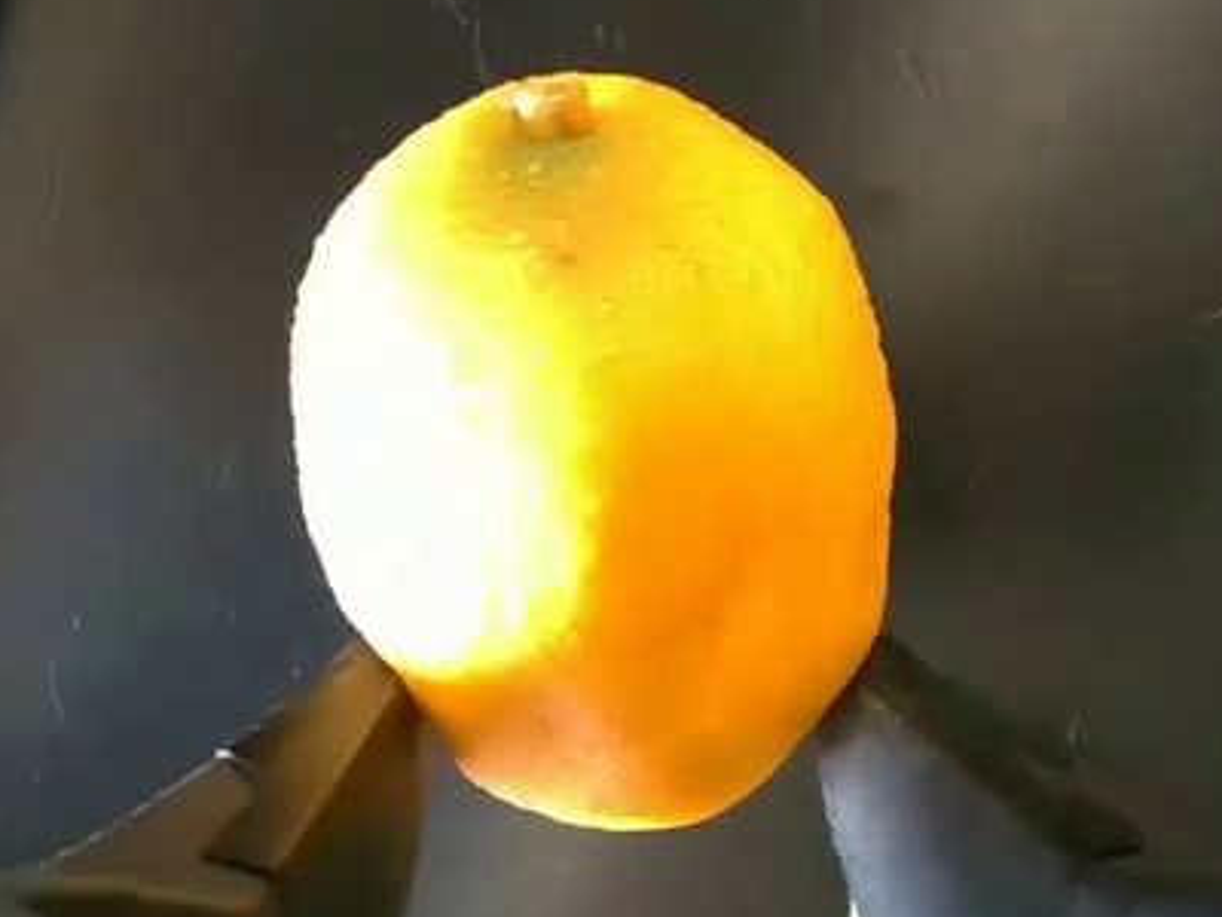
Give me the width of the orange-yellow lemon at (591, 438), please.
around 5.2 cm
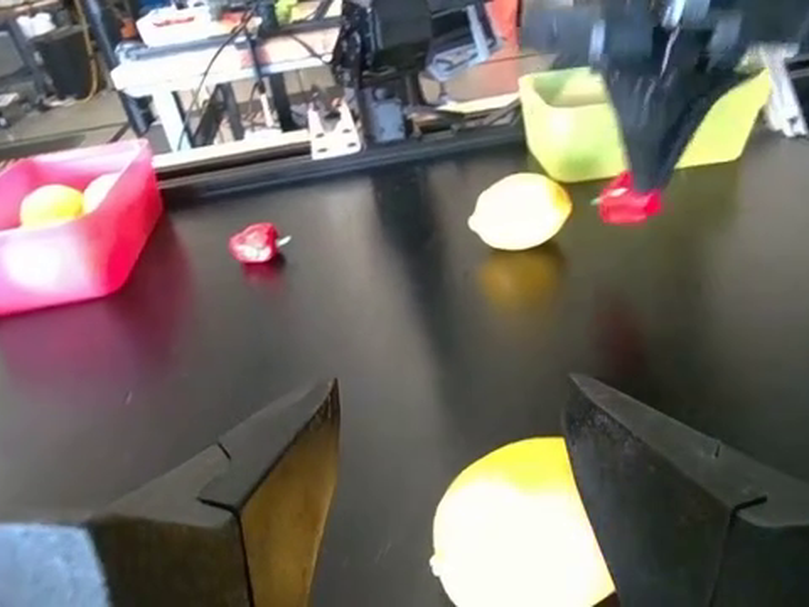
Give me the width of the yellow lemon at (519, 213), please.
around 6.1 cm
